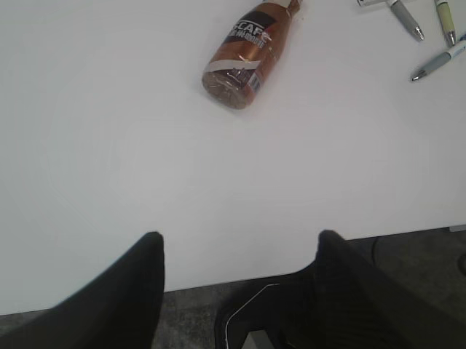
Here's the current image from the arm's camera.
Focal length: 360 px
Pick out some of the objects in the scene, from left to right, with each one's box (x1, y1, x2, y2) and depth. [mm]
1. brown coffee bottle: [202, 0, 302, 109], 339 mm
2. pen: [386, 0, 424, 41], 429 mm
3. pen: [412, 34, 466, 81], 419 mm
4. pen: [435, 0, 456, 47], 431 mm

